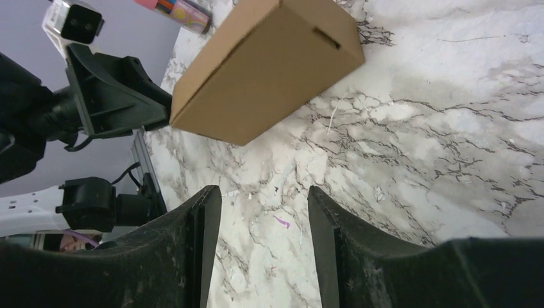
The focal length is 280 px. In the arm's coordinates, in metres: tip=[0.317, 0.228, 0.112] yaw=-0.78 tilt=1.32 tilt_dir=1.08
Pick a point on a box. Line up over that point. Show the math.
Box: pixel (282, 49)
Spot straight below the gripper: (364, 207)
Offset right in the image ≈ -0.009 m
Offset up in the image ≈ 0.112 m
Image right, in the arm's axes = (cos(yaw), sin(yaw)) = (cos(-0.78), sin(-0.78)) = (0.711, -0.703)
Image up, in the arm's axes = (-sin(yaw), cos(yaw)) = (0.703, 0.711)
Move = offset right × image right + offset up × image up = -0.009 × (0.711, -0.703) + 0.112 × (0.703, 0.711) = (0.072, 0.086) m
New position = tip + move = (0.317, 0.228) + (0.072, 0.086) = (0.389, 0.314) m
Length of the move = √(0.072² + 0.086²) = 0.112 m
Lined up before the move (within 0.02 m)? 0.112 ≥ 0.02, so no
